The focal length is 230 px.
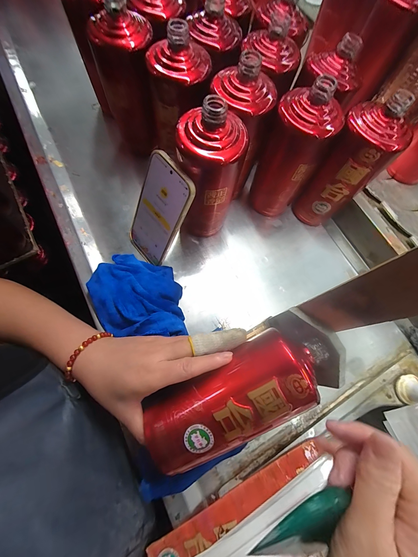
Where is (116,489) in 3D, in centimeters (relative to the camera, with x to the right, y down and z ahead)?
(-9.2, 21.1, 23.1)

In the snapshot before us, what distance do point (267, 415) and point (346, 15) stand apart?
618mm

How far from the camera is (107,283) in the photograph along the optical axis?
334mm

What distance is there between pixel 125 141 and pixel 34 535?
0.51 m

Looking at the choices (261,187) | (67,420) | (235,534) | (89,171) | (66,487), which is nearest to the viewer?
(66,487)

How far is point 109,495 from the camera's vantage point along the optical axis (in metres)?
0.22

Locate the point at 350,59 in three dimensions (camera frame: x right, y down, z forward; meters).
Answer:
(0.181, -0.280, 0.296)

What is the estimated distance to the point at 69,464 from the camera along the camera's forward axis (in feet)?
0.67

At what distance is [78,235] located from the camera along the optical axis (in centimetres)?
37.5

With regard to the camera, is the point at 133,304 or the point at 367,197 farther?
the point at 367,197

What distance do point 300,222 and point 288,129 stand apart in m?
0.17

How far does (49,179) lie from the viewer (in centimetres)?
39.9

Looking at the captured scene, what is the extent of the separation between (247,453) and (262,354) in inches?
6.61

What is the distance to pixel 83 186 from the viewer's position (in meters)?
0.42

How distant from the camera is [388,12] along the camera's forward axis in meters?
0.33

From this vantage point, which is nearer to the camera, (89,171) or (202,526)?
(202,526)

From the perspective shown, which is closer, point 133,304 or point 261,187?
point 133,304

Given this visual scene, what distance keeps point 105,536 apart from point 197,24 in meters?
0.58

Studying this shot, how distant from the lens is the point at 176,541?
26.4 cm

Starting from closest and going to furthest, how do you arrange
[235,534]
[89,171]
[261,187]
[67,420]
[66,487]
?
1. [66,487]
2. [67,420]
3. [235,534]
4. [261,187]
5. [89,171]

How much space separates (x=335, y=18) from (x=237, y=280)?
474 millimetres

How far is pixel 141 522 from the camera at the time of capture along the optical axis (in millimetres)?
250

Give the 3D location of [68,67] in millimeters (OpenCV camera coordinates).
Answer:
(-407, -612, 674)
